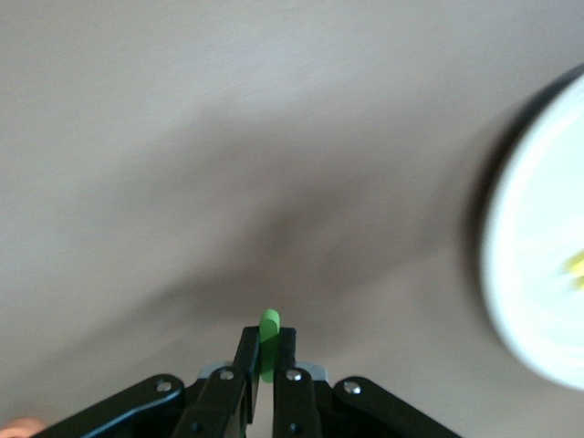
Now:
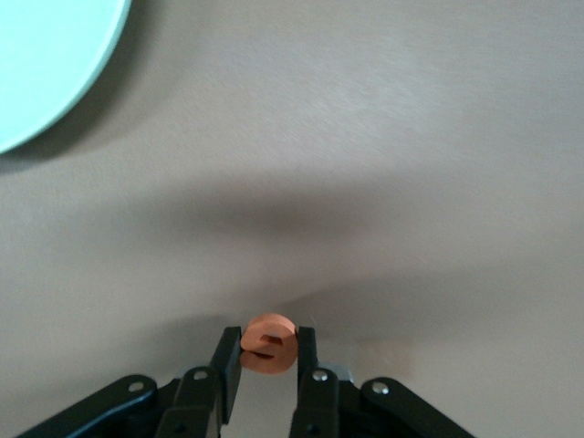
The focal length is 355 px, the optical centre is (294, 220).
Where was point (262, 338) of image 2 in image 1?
moved
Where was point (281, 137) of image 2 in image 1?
out of view
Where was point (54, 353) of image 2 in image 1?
out of view
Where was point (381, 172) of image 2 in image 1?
[43, 314]
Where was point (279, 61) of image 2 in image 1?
out of view
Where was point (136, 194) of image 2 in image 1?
out of view
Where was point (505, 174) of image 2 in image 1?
[143, 286]
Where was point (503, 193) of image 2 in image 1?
[149, 300]
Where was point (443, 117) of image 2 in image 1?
[70, 259]
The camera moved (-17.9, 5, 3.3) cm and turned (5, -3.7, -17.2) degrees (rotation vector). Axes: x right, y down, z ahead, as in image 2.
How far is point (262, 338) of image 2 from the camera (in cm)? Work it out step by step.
Same point in image 1: it moved, so can't triangulate
Depth by eye ≈ 14.7 cm
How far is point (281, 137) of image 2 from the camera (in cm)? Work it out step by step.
Same point in image 1: out of view, so can't triangulate
Depth by eye ≈ 16.6 cm
